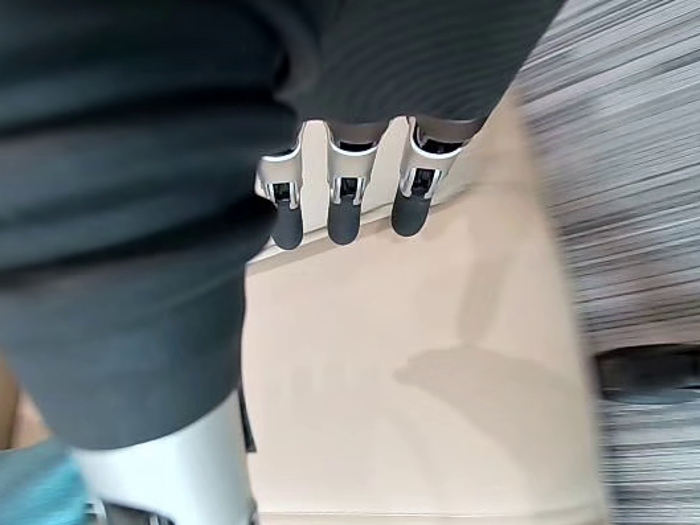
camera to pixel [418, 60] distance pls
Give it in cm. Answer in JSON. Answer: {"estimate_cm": 7.0}
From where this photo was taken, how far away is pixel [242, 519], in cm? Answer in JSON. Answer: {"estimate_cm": 7.1}
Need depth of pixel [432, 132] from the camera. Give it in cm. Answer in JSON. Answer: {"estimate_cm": 11.5}
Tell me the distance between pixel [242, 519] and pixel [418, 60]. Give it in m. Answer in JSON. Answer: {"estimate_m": 0.087}
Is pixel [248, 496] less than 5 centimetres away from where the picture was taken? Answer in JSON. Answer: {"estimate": false}
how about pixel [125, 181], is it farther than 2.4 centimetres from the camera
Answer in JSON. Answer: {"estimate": true}
